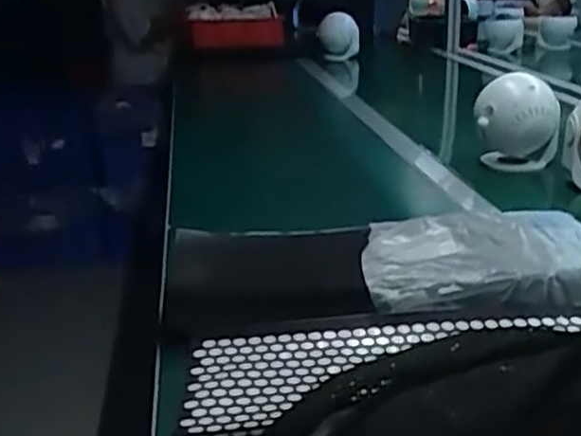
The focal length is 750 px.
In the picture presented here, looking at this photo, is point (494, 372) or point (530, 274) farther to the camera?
point (530, 274)

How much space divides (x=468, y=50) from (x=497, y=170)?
1183 mm

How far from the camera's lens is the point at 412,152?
234.7 centimetres

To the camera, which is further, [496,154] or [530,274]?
[496,154]

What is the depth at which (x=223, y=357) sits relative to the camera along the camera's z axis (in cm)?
55.0

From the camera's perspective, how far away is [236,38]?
2.06 metres

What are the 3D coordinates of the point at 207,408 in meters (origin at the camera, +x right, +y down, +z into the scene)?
(-0.055, 0.126, 0.498)

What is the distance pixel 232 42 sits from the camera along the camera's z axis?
2.08 meters

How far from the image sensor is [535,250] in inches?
24.41

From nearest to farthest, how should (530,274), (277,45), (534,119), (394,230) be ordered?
(530,274), (394,230), (534,119), (277,45)

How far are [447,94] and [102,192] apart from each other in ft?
4.04

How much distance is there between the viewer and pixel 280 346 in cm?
55.9

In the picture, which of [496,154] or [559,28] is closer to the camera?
[496,154]

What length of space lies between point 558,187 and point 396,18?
1.62 meters

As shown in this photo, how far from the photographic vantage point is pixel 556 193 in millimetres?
1023

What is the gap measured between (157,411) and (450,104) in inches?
71.28

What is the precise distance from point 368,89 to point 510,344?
1895 millimetres

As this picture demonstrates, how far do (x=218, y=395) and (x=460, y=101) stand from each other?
184.6cm

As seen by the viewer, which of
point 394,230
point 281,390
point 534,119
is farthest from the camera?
point 534,119

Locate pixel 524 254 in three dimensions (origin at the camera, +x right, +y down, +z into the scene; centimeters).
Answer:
(19.8, 3.1, 62.3)

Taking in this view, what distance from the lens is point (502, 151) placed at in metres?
1.06

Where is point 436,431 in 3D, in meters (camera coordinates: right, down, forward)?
(0.071, 0.104, 0.361)

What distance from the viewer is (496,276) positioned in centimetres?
58.4
